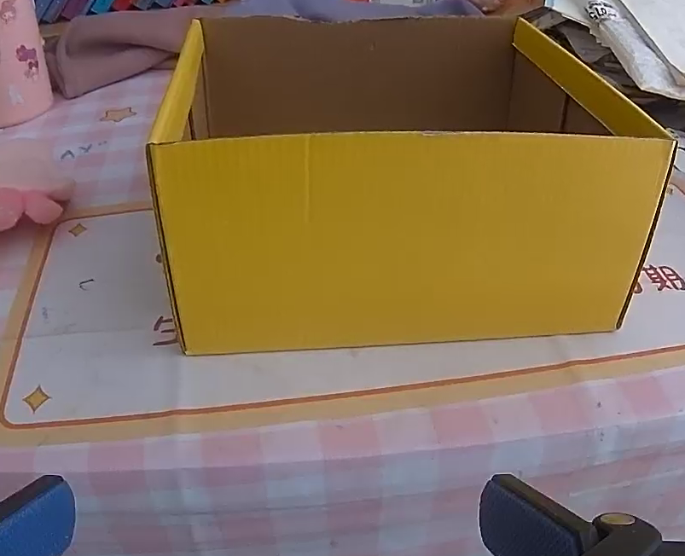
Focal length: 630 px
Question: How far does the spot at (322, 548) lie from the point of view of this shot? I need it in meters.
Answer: 0.304 m

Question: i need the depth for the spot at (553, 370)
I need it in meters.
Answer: 0.314 m

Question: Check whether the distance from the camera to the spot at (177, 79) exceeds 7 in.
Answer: yes

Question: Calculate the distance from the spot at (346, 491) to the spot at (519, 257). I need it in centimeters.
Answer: 13.6 cm

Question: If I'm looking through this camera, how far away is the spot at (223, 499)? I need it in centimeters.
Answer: 26.9 cm

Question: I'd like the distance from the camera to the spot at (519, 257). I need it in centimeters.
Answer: 29.6 cm

